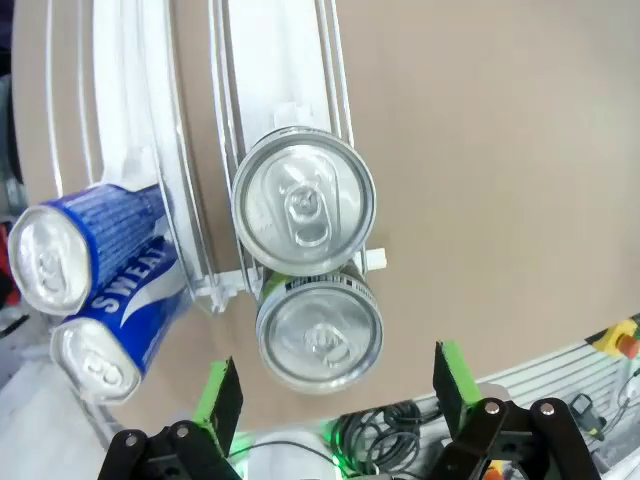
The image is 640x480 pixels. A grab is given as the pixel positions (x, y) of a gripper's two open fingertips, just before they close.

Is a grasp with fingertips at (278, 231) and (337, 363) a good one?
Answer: No

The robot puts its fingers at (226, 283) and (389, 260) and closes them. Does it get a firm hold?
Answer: Yes

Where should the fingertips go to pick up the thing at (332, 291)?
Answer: [[237, 263], [380, 244]]

